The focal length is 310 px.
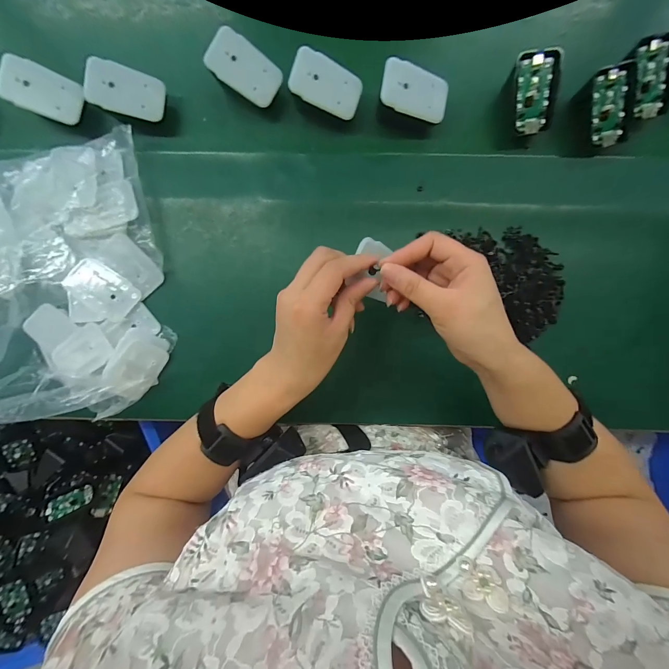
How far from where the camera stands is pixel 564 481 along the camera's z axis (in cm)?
30.5

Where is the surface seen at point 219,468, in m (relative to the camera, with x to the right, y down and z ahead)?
(-0.111, 0.129, 0.298)

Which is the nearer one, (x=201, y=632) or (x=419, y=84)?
(x=201, y=632)

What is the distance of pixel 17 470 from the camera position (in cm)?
49.0

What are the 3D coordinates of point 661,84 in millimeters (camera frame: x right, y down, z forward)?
(324, -247, 306)

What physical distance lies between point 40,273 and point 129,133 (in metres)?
0.165

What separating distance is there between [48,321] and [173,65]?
302mm

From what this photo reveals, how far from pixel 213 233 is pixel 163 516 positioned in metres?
0.277

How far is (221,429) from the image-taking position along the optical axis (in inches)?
10.47

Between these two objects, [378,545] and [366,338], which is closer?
[378,545]

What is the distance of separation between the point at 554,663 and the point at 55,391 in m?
0.426

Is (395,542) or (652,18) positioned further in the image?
(652,18)

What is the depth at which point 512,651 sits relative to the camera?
141 mm

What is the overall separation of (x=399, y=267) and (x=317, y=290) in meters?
0.068

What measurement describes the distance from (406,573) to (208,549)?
0.400 feet

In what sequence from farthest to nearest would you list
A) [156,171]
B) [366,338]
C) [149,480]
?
1. [366,338]
2. [156,171]
3. [149,480]

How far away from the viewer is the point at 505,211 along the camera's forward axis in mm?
335

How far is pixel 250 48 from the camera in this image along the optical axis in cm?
29.9

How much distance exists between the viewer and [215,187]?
0.341m

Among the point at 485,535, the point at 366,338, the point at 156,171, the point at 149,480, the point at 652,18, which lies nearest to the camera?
the point at 485,535

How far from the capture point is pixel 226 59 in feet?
0.971

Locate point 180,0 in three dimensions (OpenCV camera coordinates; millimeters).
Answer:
(-162, -349, 324)

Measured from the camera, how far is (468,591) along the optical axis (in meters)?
0.168
